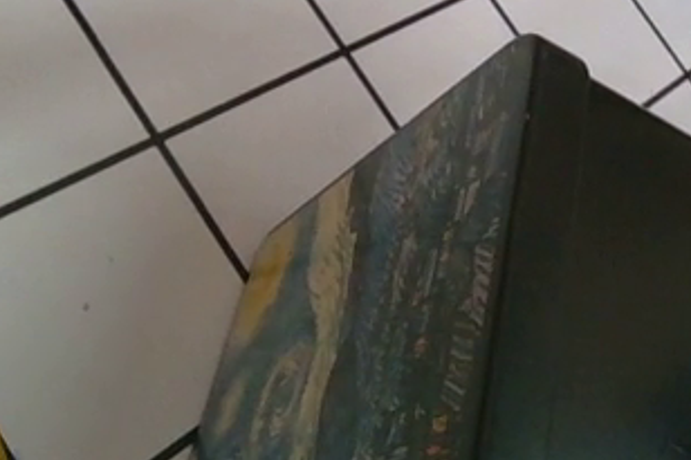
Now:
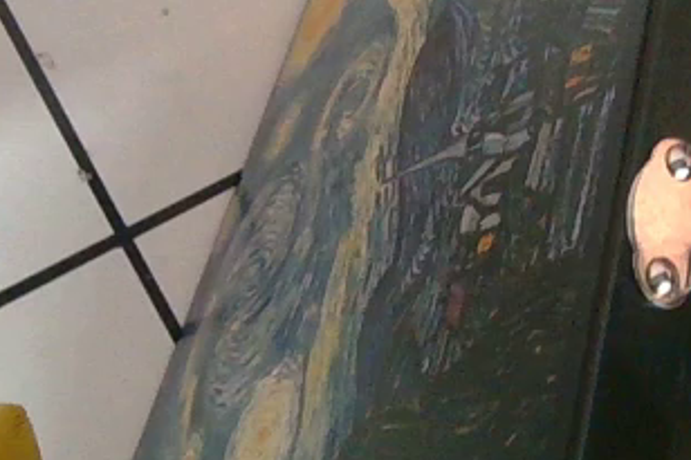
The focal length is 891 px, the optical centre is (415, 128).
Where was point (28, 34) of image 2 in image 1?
out of view
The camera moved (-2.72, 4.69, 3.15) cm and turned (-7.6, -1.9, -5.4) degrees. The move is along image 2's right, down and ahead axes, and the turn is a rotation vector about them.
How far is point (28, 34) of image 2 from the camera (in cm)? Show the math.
In image 1: out of view, so can't triangulate
Depth by eye ~ 25.8 cm
